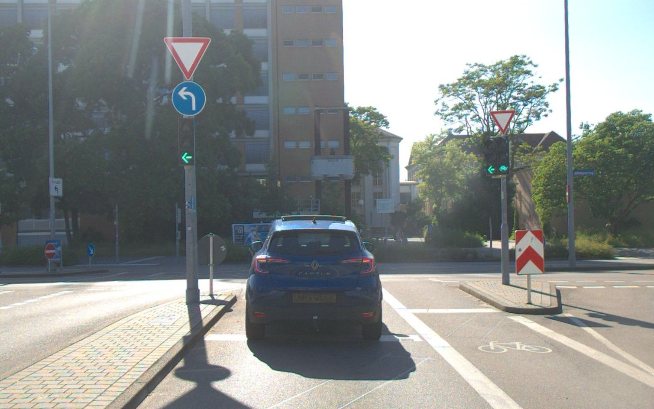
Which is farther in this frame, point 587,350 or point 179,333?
point 179,333

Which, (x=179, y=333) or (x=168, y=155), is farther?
(x=168, y=155)

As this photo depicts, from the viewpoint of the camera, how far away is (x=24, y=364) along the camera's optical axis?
296 inches

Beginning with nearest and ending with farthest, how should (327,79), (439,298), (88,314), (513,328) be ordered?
(513,328)
(88,314)
(439,298)
(327,79)

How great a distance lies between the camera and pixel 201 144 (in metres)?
52.9

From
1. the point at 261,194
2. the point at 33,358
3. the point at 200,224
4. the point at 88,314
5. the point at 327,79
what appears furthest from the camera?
the point at 327,79

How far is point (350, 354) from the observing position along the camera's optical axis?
319 inches

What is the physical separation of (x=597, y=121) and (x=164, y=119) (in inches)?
1144

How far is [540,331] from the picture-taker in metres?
9.90

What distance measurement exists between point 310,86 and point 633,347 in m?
71.8

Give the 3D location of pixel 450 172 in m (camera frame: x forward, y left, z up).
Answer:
(74.86, -13.20, 3.28)

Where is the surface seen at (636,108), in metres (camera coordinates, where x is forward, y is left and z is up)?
(46.45, -20.55, 6.06)

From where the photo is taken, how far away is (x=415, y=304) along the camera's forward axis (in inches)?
513

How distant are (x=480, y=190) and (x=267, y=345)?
31.1 metres

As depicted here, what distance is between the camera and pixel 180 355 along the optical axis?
764 cm

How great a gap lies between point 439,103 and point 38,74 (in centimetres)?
3696

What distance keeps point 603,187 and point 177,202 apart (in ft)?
95.6

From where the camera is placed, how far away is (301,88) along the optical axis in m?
78.7

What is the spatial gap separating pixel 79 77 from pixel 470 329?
4576 cm

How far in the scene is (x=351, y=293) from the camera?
27.6 feet

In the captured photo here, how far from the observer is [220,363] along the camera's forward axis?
7.69 meters

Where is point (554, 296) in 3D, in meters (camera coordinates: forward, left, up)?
(13.33, -4.34, -1.67)

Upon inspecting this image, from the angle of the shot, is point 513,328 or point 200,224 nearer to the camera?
point 513,328
